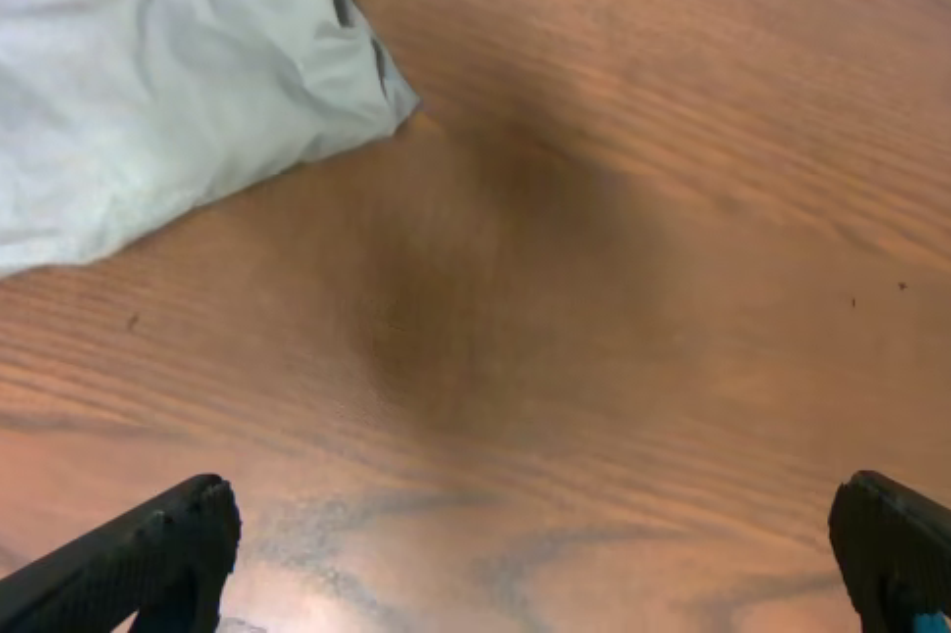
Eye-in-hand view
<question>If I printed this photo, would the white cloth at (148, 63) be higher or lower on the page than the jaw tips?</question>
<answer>The white cloth at (148, 63) is higher in the photo.</answer>
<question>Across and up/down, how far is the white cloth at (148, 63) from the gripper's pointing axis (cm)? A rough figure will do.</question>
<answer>The gripper should go 17 centimeters left and 4 centimeters up.</answer>
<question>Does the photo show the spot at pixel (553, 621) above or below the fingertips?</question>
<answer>In the photo, the spot at pixel (553, 621) is below the fingertips.</answer>
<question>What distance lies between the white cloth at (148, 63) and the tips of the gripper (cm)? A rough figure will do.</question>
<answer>About 27 centimeters straight-line.</answer>
